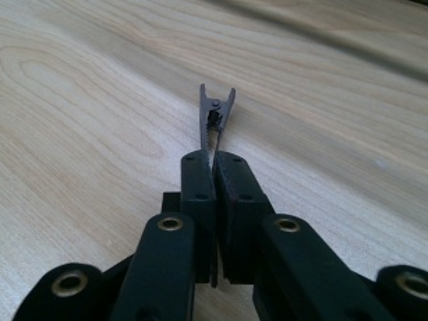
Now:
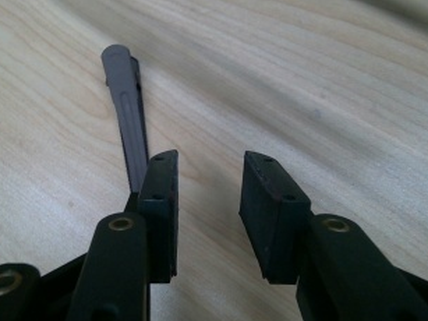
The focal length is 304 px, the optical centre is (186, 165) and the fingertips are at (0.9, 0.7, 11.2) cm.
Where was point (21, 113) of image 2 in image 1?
[68, 148]
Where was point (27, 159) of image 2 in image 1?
[66, 193]
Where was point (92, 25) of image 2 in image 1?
[149, 80]
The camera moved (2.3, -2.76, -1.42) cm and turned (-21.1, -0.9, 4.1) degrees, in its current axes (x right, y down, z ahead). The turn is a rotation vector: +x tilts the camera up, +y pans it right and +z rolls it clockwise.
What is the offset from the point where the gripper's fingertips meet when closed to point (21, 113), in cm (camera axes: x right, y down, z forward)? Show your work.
In image 1: (68, 148)
Lens distortion: small
Corrected for the turn = (68, 148) rotated by (21.1, 0.9, -4.1) degrees = (58, 38)
Parallax in y = 38 − 113 = -75 px
Pixels from centre = 38 − 165 = -127 px
Depth = (focal length × move down − pixels from centre × move ahead) ÷ parallax = (304 × (-2.76) − (-127) × (-1.42)) ÷ (-75) = (-839.04 − 180.34) ÷ (-75) = -1019.38 ÷ (-75) = 13.6 cm
Right of the camera = (x − centre x) × depth ÷ focal length = (21 − 186) × 13.6 ÷ 304 = -7.4 cm
Down from the camera = (y − centre y) × depth ÷ focal length = (113 − 165) × 13.6 ÷ 304 = -2.3 cm
Offset = (right, down, depth) − fingertips = (-7.4, -2.3, 13.6) − (0.9, 0.7, 11.2) = (-8.3, -3.0, 2.4) cm
Would the fingertips close on that exact spot? no
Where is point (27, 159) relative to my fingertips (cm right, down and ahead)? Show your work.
In image 1: (66, 193)
Lens distortion: small
Corrected for the turn = (66, 193) rotated by (21.1, 0.9, -4.1) degrees = (66, 88)
Parallax in y = 88 − 159 = -71 px
Pixels from centre = 88 − 165 = -77 px
Depth = (focal length × move down − pixels from centre × move ahead) ÷ parallax = (304 × (-2.76) − (-77) × (-1.42)) ÷ (-71) = (-839.04 − 109.34) ÷ (-71) = -948.38 ÷ (-71) = 13.4 cm
Right of the camera = (x − centre x) × depth ÷ focal length = (27 − 186) × 13.4 ÷ 304 = -7.0 cm
Down from the camera = (y − centre y) × depth ÷ focal length = (159 − 165) × 13.4 ÷ 304 = -0.3 cm
Offset = (right, down, depth) − fingertips = (-7.0, -0.3, 13.4) − (0.9, 0.7, 11.2) = (-7.9, -1.0, 2.2) cm
Would the fingertips close on that exact spot? no
